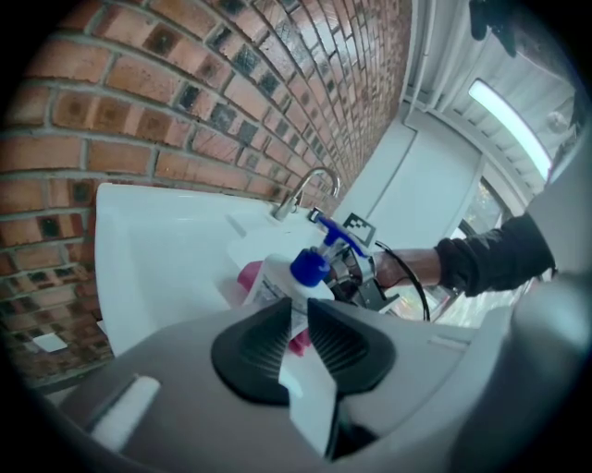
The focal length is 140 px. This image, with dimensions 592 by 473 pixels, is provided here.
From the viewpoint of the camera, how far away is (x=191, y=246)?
0.707ft

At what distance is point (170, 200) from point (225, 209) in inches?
5.53

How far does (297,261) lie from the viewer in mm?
124

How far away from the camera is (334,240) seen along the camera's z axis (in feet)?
0.387

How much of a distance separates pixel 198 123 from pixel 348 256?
342 millimetres

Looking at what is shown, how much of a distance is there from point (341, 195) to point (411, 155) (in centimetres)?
105.5

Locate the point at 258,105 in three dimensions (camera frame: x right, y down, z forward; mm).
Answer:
(-86, -288, 244)

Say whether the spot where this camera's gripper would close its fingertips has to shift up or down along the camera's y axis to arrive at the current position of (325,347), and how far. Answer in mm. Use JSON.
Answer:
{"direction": "down", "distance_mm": 31}

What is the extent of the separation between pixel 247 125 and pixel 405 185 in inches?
71.91

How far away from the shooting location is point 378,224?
1.556 m

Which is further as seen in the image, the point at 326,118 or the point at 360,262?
the point at 326,118

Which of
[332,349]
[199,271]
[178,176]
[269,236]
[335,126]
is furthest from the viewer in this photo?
[335,126]

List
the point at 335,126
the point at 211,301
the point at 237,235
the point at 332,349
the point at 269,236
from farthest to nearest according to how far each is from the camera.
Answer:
1. the point at 335,126
2. the point at 269,236
3. the point at 237,235
4. the point at 211,301
5. the point at 332,349

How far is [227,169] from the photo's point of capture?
303 millimetres

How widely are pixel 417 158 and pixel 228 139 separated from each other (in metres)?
2.038

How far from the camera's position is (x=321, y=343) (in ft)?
0.290

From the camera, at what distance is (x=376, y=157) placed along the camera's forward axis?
1.483 m

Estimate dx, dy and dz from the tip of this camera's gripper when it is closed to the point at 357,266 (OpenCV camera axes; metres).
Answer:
(0.075, -0.007, 0.069)

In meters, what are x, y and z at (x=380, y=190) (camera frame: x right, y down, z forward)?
(1.022, -0.516, 1.517)

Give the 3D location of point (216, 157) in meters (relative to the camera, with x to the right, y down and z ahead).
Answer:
(-0.176, -0.167, 0.261)

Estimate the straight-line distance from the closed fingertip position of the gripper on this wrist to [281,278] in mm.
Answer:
26

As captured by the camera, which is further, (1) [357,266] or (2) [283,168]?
(2) [283,168]

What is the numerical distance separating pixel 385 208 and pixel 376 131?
867 millimetres

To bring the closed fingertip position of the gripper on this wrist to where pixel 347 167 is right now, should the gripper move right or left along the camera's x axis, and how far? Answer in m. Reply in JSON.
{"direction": "right", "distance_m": 0.403}

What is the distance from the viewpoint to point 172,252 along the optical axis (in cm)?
17.8

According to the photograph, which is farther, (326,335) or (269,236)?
(269,236)

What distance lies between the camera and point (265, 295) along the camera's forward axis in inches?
5.22
